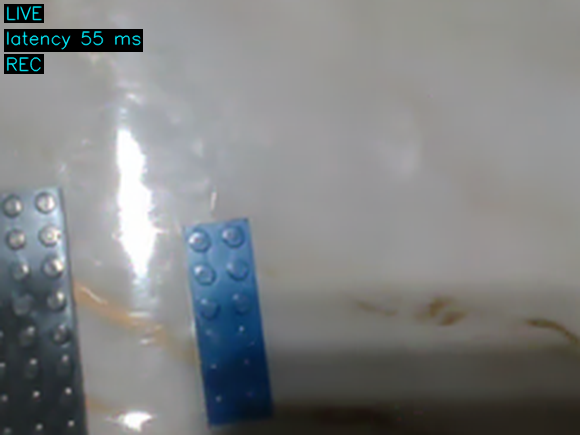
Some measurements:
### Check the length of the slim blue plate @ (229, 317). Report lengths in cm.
5 centimetres.

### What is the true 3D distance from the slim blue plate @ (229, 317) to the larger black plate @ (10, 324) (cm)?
5 centimetres.

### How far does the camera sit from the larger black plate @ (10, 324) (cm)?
26 centimetres.

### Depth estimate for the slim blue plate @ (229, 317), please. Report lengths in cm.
26 centimetres.

